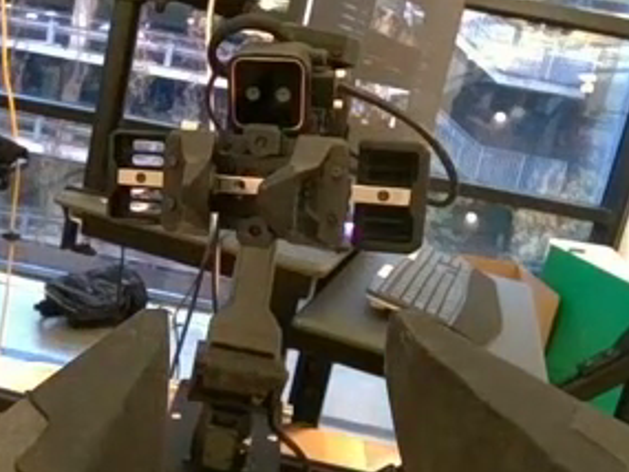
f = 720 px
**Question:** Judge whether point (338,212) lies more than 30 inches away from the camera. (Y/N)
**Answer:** N

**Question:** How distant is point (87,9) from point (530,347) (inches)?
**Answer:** 112.2 inches

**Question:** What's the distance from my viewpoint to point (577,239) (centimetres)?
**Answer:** 359.3 centimetres

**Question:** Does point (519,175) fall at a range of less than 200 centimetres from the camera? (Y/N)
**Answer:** N

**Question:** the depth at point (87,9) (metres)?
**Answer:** 3.269 metres

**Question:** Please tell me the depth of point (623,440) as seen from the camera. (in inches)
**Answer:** 2.8 inches

